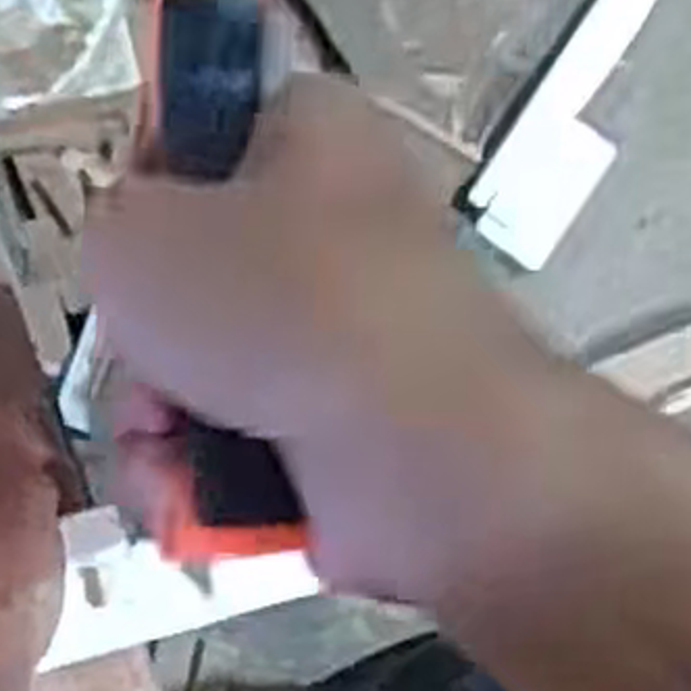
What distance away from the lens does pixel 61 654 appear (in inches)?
19.60

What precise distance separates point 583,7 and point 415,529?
3.511 feet

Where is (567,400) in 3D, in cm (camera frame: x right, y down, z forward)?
(3.2, 0.8, 22.6)

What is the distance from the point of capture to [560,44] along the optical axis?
124.9 cm

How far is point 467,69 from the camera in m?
1.250

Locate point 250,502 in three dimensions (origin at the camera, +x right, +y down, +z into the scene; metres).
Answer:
(-0.016, 0.027, 0.264)

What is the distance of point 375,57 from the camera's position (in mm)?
1251

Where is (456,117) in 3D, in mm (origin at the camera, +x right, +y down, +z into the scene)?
(87, -177, 1249)

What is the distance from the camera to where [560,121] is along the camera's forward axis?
124.4cm

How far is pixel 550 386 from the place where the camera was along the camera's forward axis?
0.747 ft

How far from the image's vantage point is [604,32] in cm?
125.0

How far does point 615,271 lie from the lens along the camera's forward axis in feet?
4.228

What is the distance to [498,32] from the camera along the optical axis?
125.4 cm
